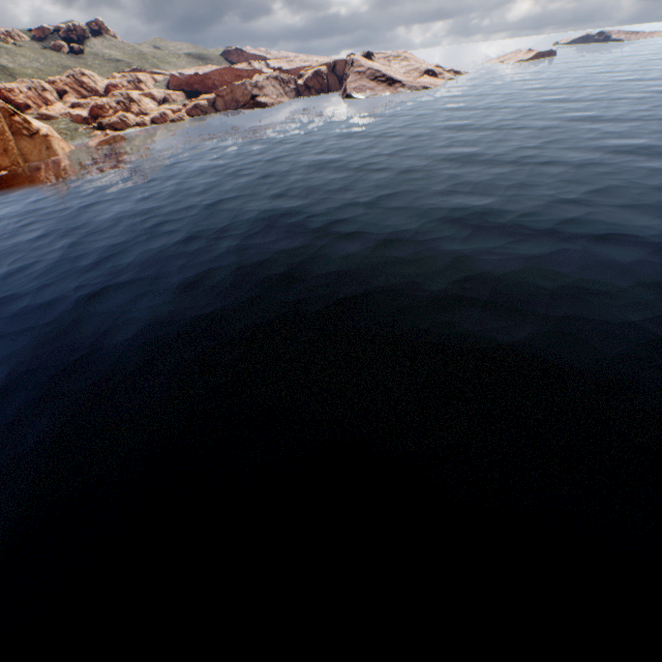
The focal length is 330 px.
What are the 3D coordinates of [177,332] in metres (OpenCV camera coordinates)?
(-10.14, 0.10, 21.86)

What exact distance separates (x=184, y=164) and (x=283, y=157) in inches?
734

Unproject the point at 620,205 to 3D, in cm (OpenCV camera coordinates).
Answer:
(2571, -1118, 2944)

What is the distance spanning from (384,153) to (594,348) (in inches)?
1745

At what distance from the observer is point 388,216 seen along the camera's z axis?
107 feet

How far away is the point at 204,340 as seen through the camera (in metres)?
21.0

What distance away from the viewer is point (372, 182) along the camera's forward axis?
41.2 meters

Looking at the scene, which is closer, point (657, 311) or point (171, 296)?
point (657, 311)

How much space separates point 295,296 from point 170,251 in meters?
16.0

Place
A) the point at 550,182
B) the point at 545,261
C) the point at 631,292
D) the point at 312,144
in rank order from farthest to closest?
the point at 312,144, the point at 550,182, the point at 545,261, the point at 631,292

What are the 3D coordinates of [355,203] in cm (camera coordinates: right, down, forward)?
(267, -1404, 3638)

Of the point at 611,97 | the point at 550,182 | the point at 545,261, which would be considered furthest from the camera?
the point at 611,97

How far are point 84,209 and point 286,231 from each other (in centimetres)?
3240

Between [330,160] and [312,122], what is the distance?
37.5 meters

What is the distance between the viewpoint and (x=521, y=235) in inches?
1069

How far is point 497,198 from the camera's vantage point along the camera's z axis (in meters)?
33.4

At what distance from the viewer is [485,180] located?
37.6m

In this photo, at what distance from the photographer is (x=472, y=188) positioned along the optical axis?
3606cm

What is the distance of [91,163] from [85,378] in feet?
234

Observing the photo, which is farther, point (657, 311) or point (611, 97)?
point (611, 97)

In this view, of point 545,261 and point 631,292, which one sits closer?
point 631,292

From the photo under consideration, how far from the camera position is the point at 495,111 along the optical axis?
220ft

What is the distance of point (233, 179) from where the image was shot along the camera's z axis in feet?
160
